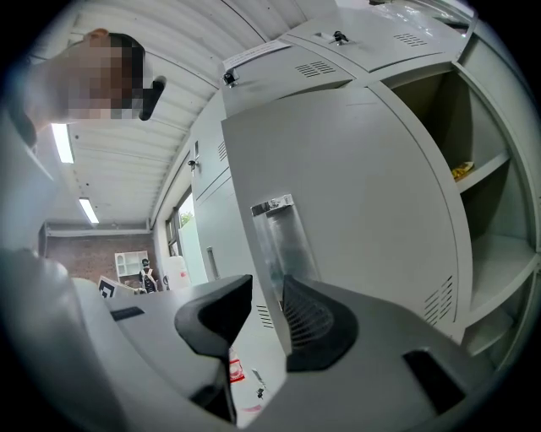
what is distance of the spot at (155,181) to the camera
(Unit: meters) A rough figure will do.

2.06 m or so.

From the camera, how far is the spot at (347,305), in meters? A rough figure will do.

Approximately 0.05 m.

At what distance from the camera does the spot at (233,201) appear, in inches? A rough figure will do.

Looks like 12 in.

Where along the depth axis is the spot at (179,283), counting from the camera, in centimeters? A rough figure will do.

Maybe 121 cm.

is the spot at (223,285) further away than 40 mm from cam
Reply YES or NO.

YES.

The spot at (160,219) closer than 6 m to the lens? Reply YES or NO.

YES.

